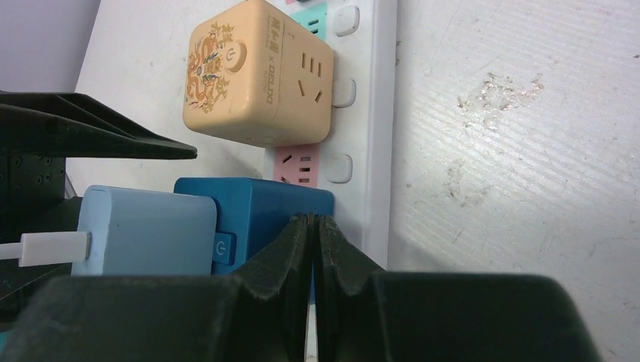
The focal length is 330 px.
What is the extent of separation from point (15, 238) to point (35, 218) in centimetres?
2.0

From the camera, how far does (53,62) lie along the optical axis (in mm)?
525

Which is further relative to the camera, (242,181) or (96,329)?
(242,181)

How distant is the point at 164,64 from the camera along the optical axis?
368mm

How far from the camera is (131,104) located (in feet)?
1.34

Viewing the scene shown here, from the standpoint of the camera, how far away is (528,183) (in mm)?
152

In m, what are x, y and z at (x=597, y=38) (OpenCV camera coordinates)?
(0.122, -0.062, 0.141)

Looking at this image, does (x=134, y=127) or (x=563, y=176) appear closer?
(x=563, y=176)

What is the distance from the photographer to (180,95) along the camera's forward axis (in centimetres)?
34.2

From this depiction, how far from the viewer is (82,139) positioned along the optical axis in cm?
16.1

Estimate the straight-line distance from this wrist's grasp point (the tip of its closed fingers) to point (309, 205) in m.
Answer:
0.02

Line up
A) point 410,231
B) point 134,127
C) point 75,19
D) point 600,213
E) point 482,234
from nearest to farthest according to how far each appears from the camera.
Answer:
point 600,213
point 482,234
point 410,231
point 134,127
point 75,19

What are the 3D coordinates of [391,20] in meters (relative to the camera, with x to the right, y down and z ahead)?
(0.042, -0.091, 0.185)

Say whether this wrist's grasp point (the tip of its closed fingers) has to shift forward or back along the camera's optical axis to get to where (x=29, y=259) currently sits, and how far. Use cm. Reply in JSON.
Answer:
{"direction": "back", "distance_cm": 3.2}

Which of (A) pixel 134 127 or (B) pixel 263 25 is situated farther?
(A) pixel 134 127

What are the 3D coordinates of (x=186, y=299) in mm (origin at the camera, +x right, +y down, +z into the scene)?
(-13, 12, 32)

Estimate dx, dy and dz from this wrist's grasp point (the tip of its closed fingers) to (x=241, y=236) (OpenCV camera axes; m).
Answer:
(-0.030, 0.006, -0.007)

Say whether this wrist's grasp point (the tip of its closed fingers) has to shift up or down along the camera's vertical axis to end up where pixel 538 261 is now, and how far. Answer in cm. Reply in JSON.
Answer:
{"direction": "down", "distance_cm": 1.8}

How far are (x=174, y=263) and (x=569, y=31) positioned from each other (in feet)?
0.67

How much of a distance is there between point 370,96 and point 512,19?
0.08 meters

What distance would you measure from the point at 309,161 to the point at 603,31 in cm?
14.8

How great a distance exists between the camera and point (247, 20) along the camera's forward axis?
0.15 m

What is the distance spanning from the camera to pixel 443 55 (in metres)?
0.18

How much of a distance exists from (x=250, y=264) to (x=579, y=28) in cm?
17.3

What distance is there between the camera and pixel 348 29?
0.18m

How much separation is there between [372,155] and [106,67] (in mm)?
477

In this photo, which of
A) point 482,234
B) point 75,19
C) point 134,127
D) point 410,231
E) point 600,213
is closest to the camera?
point 600,213
